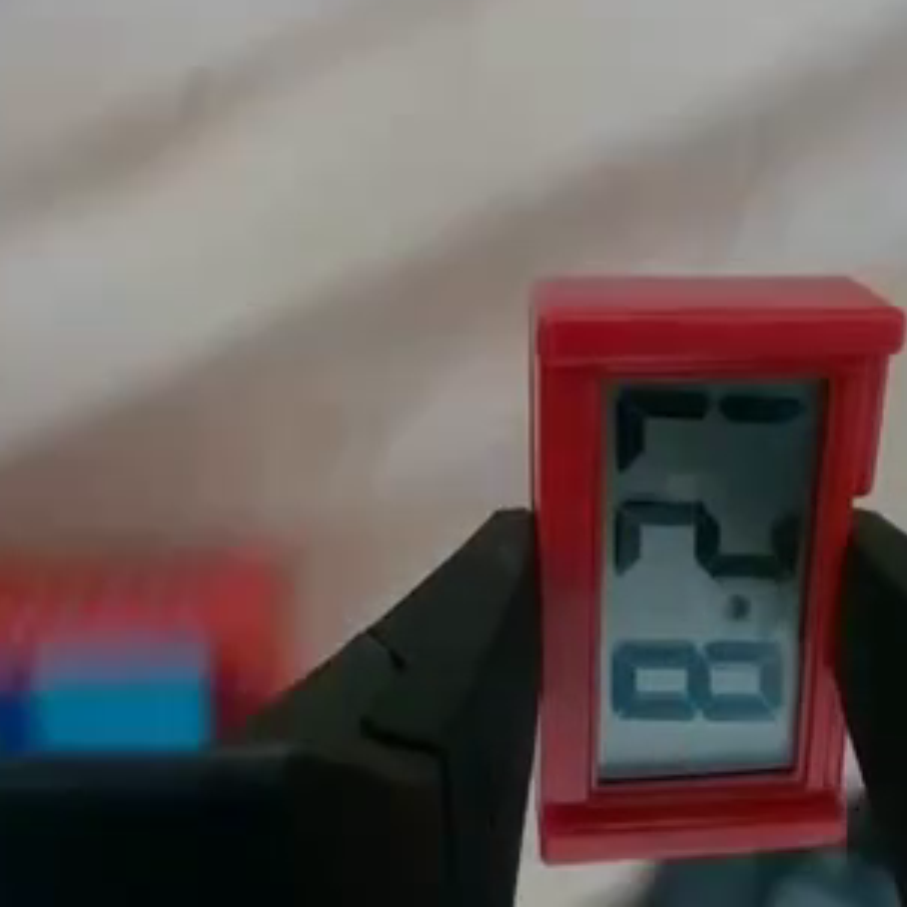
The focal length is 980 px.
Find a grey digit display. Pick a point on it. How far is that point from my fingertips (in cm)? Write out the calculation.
Where the fingertips would meet: at (681, 547), depth ≈ 11.0 cm
Grey digit display: at (713, 439), depth ≈ 9.5 cm
Forward = object depth − fingertip depth = 9.5 − 11.0 = -1.5 cm
Right of the fingertips ≈ 0.2 cm
Down from the fingertips ≈ -1.3 cm
Total distance = √(forward² + right² + down²) = √((-1.5)² + 0.2² + (-1.3)²) = 2.0 cm
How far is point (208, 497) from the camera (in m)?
0.212
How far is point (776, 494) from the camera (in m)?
0.097
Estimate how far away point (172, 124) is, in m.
0.187
